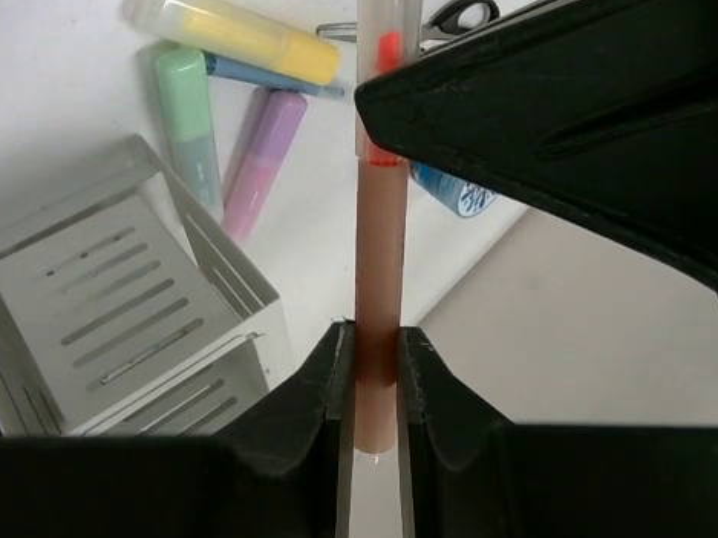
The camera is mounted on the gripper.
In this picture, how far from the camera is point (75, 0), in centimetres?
24.5 centimetres
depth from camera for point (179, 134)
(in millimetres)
304 millimetres
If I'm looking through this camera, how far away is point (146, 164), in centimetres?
30.9 centimetres
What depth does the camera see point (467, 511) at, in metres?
0.046 metres
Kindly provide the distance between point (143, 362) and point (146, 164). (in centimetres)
11.8 centimetres
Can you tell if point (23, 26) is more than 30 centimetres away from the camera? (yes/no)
no
